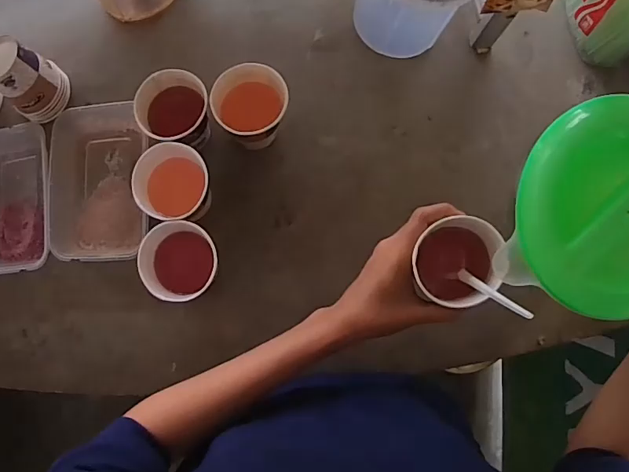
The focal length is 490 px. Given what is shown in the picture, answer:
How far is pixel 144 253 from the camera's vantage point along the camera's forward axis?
0.432 meters

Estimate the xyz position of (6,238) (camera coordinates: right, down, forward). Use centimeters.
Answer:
(-37.4, 1.3, 50.3)

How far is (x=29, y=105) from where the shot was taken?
482 millimetres

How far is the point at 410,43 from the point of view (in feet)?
1.690

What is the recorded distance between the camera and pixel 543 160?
11.71 inches

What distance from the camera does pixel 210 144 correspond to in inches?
21.03

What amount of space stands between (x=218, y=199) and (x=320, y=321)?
0.215m

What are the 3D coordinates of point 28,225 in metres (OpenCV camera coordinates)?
(-0.341, -0.004, 0.505)

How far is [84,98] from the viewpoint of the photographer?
1.784 feet

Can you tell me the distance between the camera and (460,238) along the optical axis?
15.60 inches

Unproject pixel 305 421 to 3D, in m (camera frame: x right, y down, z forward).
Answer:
(-0.007, 0.144, 0.354)

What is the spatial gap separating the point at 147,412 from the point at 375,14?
44.6cm

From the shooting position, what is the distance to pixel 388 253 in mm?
379

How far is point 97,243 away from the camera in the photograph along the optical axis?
0.510 m
